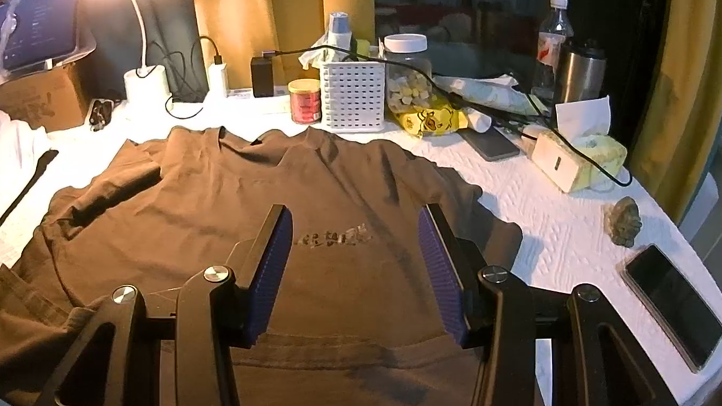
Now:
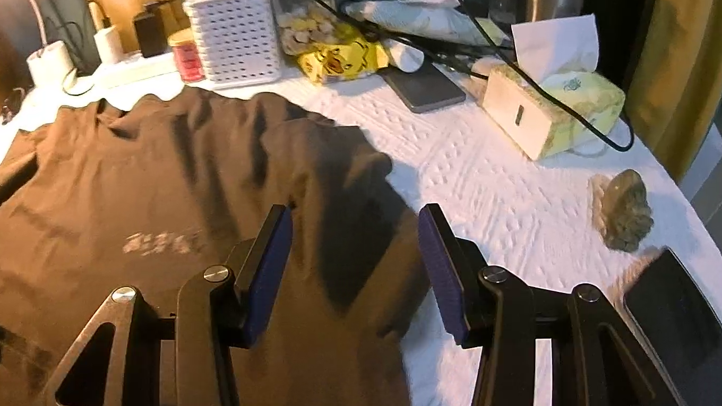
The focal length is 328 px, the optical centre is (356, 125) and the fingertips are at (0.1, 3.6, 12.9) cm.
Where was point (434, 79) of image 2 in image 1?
[496, 138]
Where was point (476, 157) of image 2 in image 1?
[530, 190]
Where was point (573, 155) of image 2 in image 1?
[591, 191]
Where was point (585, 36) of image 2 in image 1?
[601, 112]
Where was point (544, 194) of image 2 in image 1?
[573, 213]
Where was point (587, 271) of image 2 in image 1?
[602, 256]
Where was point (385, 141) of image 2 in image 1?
[472, 179]
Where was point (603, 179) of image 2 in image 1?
[610, 205]
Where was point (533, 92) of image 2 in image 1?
[567, 148]
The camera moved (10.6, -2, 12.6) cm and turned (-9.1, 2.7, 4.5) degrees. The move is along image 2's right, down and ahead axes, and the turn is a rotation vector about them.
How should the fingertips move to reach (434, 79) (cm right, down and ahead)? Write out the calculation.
Match in image 1: (496, 138)
Lens distortion: too large to triangulate
Depth by eye ≈ 35.0 cm
Right of the camera ≈ 8.6 cm
Down from the camera ≈ -5.1 cm
Offset = (right, down, depth) - fingertips = (8.6, -5.1, 35.0) - (0.1, 3.6, 12.9) = (8.5, -8.7, 22.1) cm
Between the fingers? no
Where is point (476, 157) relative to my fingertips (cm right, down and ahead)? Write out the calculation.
Match in image 1: (530, 190)
Lens distortion: too large to triangulate
Depth by eye ≈ 26.0 cm
Right of the camera ≈ 10.0 cm
Down from the camera ≈ 2.6 cm
Offset = (right, down, depth) - fingertips = (10.0, 2.6, 26.0) - (0.1, 3.6, 12.9) = (9.9, -1.0, 13.1) cm
Between the fingers? no
